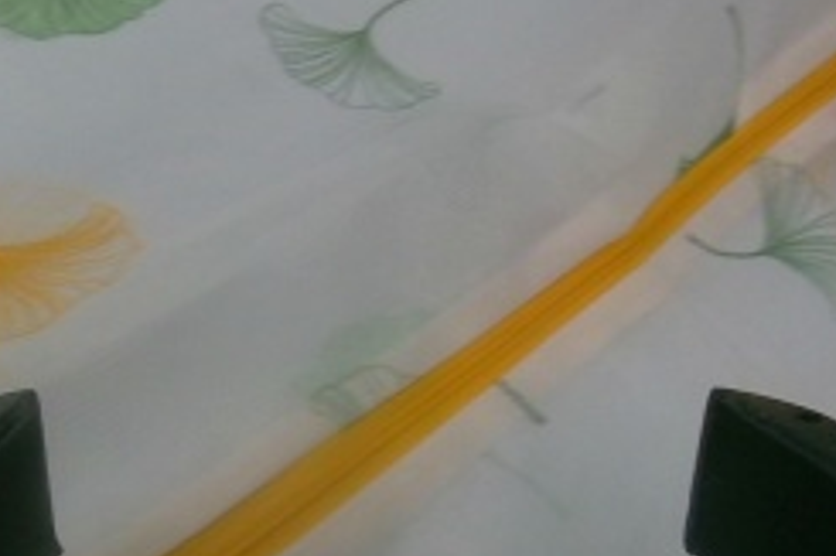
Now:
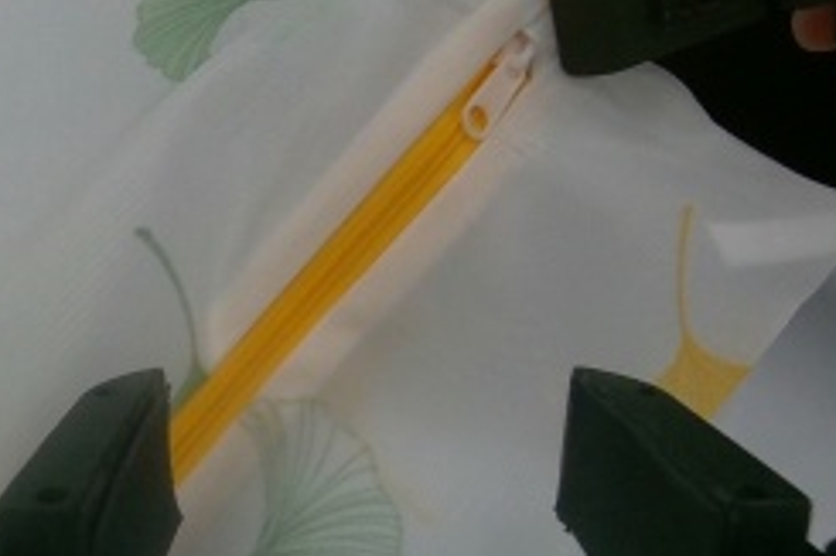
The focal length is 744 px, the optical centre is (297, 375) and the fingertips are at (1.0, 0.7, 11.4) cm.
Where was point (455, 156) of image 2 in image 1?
out of view
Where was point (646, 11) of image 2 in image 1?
out of view
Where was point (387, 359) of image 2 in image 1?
out of view
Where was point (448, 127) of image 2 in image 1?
out of view
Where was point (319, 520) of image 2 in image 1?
[802, 245]
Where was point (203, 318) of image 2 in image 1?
[742, 89]
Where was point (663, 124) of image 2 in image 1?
out of view
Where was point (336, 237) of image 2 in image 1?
out of view
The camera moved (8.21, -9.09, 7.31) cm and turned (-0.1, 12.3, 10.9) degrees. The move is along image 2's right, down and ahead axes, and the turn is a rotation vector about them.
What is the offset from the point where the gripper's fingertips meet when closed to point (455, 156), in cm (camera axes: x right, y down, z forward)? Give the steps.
Same point in image 1: out of view, so can't triangulate
Depth ~ 16.6 cm
Right of the camera = (x - centre x) * depth / focal length = (455 - 297) * 16.6 / 744 = 3.5 cm
Down from the camera = (y - centre y) * depth / focal length = (156 - 375) * 16.6 / 744 = -4.9 cm
Offset = (right, down, depth) - fingertips = (3.5, -4.9, 16.6) - (1.0, 0.7, 11.4) = (2.5, -5.6, 5.2) cm
Between the fingers? no
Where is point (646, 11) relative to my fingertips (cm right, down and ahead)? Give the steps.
Same point in image 1: out of view, so can't triangulate
Depth ~ 13.4 cm
Right of the camera = (x - centre x) * depth / focal length = (646 - 297) * 13.4 / 744 = 6.3 cm
Down from the camera = (y - centre y) * depth / focal length = (11 - 375) * 13.4 / 744 = -6.6 cm
Offset = (right, down, depth) - fingertips = (6.3, -6.6, 13.4) - (1.0, 0.7, 11.4) = (5.3, -7.3, 2.0) cm
Between the fingers? no
